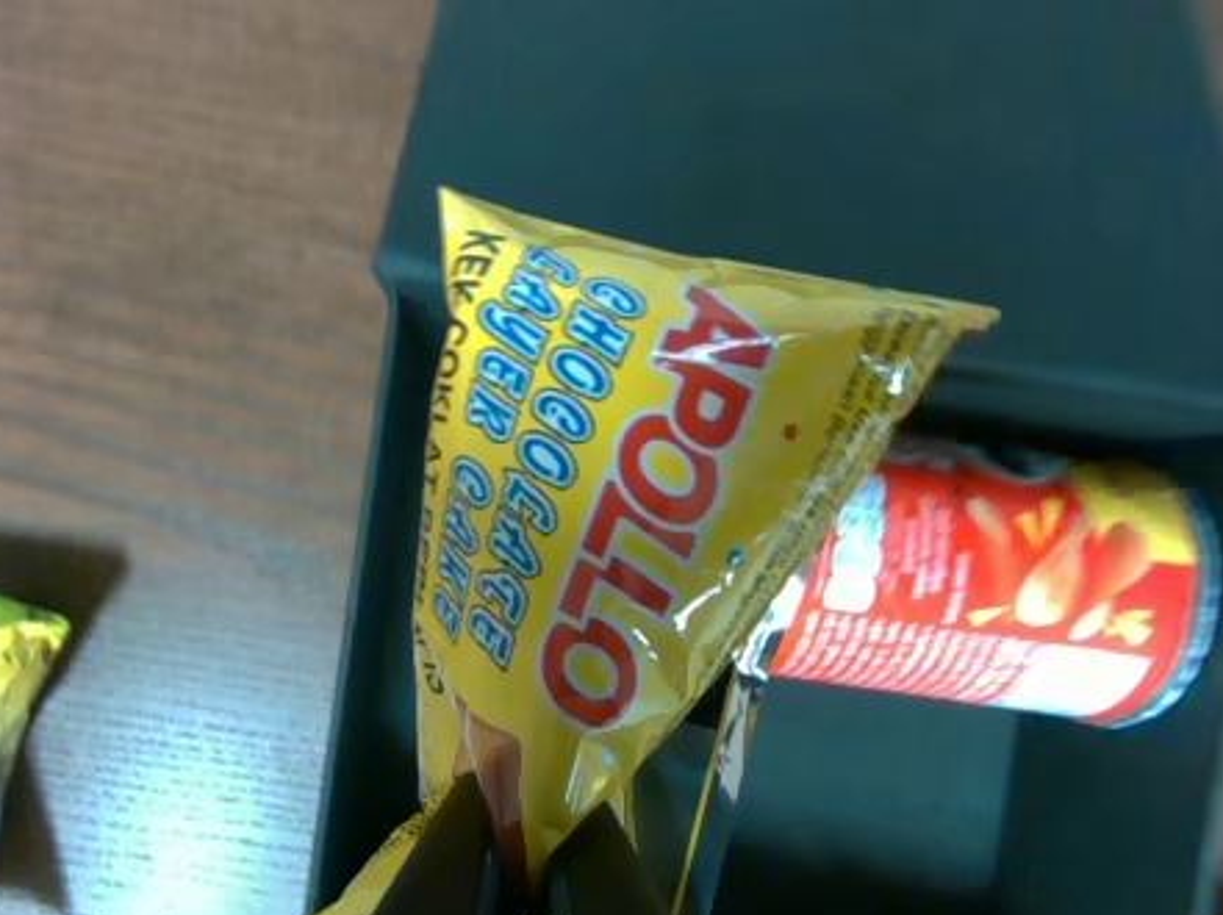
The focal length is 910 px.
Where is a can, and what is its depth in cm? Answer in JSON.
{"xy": [1008, 586], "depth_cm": 19.9}
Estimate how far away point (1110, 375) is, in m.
0.188
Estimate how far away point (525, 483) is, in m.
0.079
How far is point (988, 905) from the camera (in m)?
0.270
